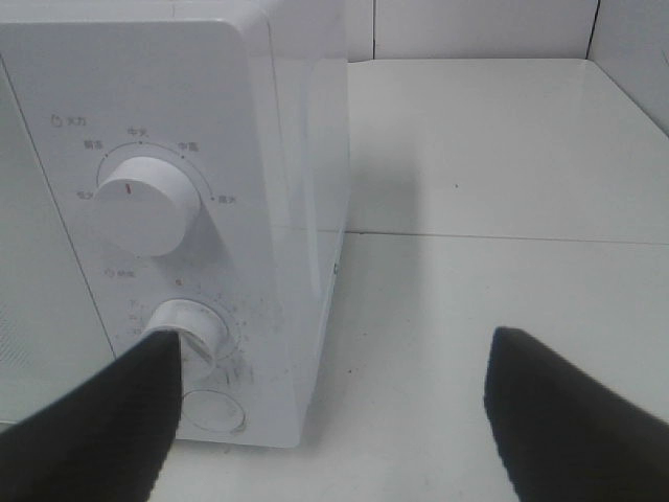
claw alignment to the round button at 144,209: left 70 mm, then up 9 mm
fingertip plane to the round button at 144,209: 88 mm
